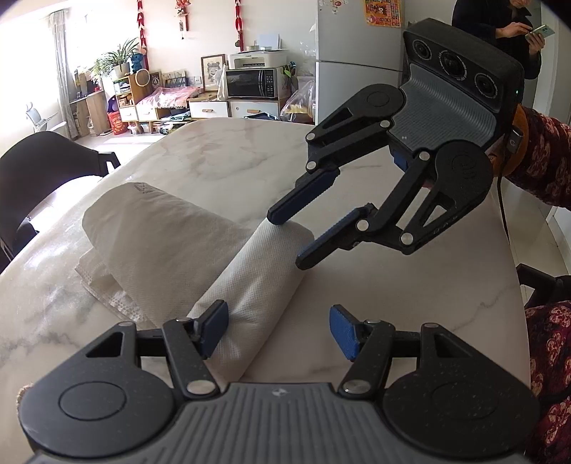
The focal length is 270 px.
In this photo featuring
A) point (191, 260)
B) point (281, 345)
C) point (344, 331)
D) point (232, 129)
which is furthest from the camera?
point (232, 129)

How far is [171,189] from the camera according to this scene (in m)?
0.302

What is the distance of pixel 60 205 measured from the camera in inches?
68.64

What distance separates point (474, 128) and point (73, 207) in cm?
46.1

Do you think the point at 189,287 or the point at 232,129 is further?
the point at 232,129

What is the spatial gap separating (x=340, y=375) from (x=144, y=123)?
350.4 cm

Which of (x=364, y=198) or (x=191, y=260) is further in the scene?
(x=364, y=198)

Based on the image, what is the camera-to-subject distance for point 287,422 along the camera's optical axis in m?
0.046

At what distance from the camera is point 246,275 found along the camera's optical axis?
171mm

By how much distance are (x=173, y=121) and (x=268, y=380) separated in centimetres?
296.9

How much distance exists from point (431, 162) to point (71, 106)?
5243 millimetres

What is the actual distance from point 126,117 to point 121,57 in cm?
84.8

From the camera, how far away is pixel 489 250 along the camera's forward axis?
22.2 centimetres

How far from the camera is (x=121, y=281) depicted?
173 millimetres

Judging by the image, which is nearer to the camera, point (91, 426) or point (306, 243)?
point (91, 426)

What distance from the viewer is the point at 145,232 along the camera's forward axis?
188 millimetres

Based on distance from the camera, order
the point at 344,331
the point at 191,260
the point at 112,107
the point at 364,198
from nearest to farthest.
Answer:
the point at 344,331, the point at 191,260, the point at 364,198, the point at 112,107

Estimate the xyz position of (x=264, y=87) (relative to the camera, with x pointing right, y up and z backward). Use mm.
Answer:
(-123, 1294, -1889)

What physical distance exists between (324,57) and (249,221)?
163.5 cm

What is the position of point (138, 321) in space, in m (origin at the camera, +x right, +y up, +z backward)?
(-0.104, -0.056, -0.171)

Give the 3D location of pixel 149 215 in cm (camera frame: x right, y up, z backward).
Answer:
(-10.5, 2.5, -19.6)

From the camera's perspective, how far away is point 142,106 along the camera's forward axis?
8.242 ft

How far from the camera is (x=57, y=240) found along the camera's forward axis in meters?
0.243
